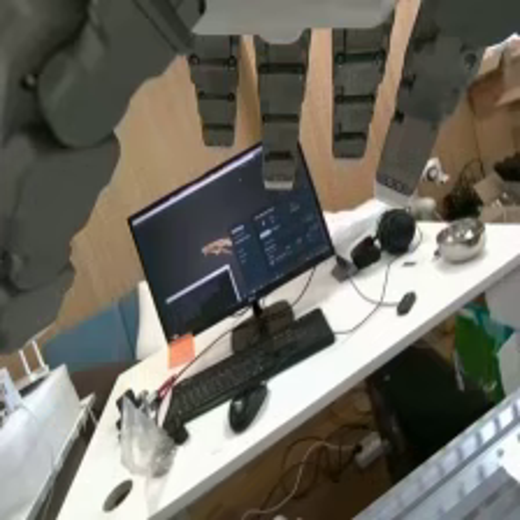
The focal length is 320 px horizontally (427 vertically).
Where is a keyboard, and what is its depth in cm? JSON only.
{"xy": [309, 335], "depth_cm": 78.7}
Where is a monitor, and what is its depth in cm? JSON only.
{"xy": [214, 247], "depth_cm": 93.9}
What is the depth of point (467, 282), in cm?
70.1
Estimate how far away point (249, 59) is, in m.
2.47
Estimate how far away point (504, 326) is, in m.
1.07
